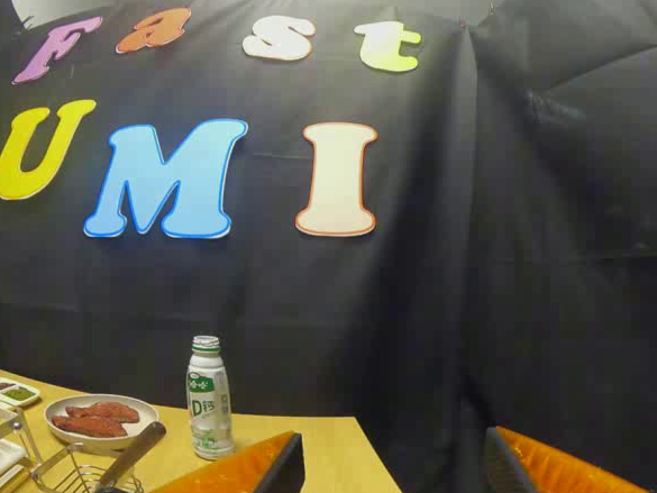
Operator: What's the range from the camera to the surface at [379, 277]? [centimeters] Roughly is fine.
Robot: 74 centimeters
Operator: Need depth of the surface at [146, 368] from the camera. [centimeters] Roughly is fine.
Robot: 63 centimeters
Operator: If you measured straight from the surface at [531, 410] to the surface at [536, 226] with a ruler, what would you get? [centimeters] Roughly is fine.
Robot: 39 centimeters
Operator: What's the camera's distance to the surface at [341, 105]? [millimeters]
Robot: 821 millimeters
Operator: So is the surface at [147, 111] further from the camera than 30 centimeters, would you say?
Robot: yep
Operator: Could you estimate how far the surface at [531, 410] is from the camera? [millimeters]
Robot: 511 millimeters
